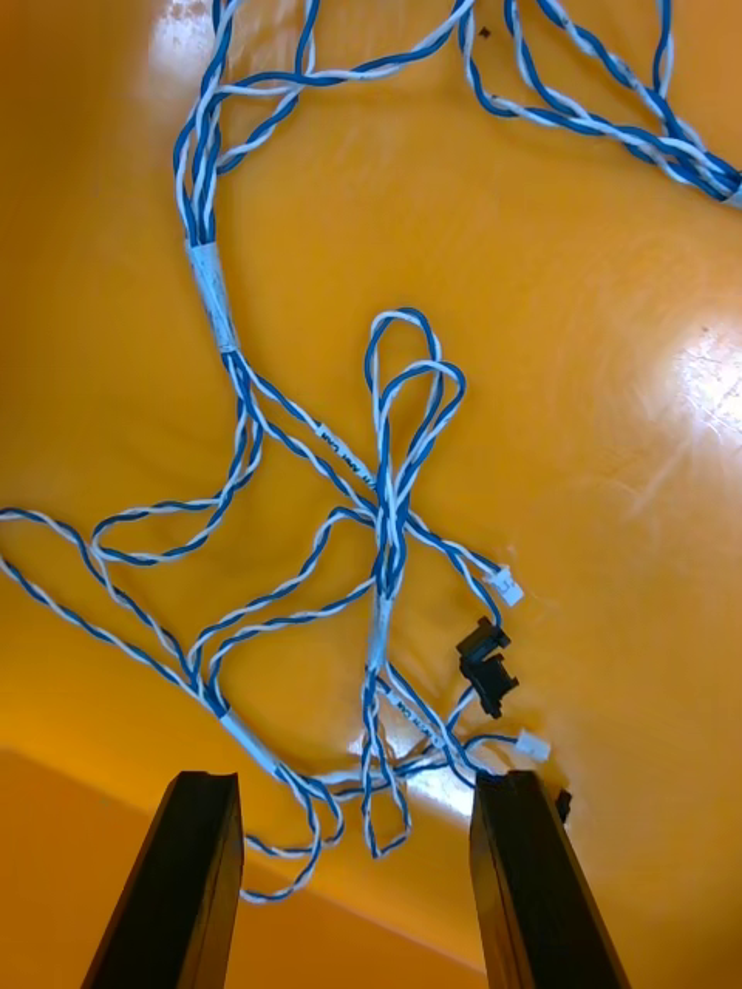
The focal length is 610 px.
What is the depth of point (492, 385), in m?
0.123
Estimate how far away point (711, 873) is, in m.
0.169
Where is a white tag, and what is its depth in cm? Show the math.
Pixel: (204, 263)
Endpoints: (200, 244), (227, 351)
Size in the image = √((227 − 200)² + (351 − 244)²) = 110 px
Actual size ≈ 1.9 cm
Depth = focal length × actual size / size in the image = 610 × 1.9 / 110 = 10.5 cm
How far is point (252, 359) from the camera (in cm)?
12.4
